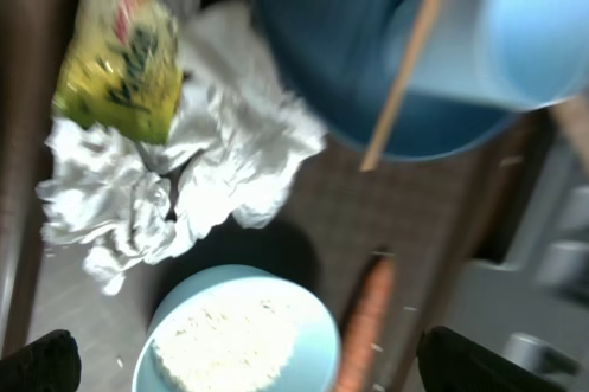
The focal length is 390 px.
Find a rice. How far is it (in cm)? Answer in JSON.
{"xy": [223, 345], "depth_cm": 26.0}
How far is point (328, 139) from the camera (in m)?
0.243
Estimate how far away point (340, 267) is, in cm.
27.3
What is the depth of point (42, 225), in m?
0.205
